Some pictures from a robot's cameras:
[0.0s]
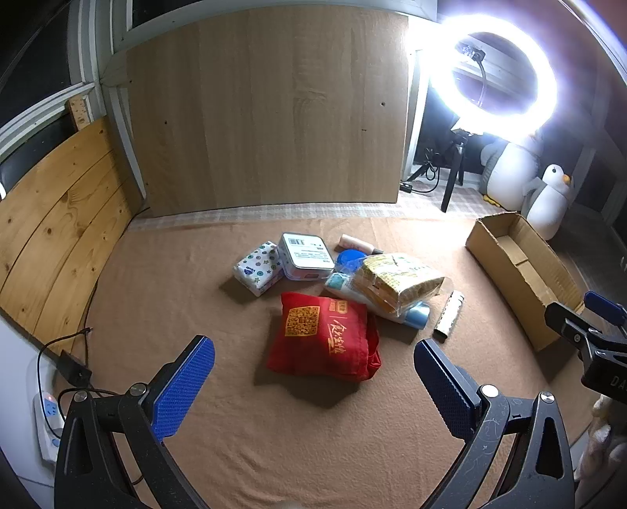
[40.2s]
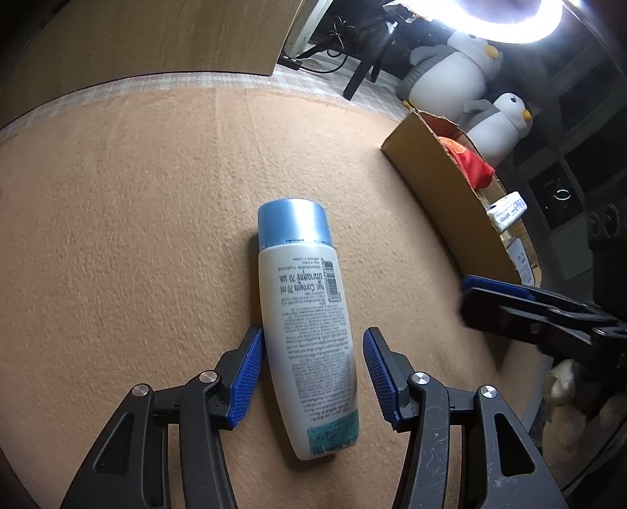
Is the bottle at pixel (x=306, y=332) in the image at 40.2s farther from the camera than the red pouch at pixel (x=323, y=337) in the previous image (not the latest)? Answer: No
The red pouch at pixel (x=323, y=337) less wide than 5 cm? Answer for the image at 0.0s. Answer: No
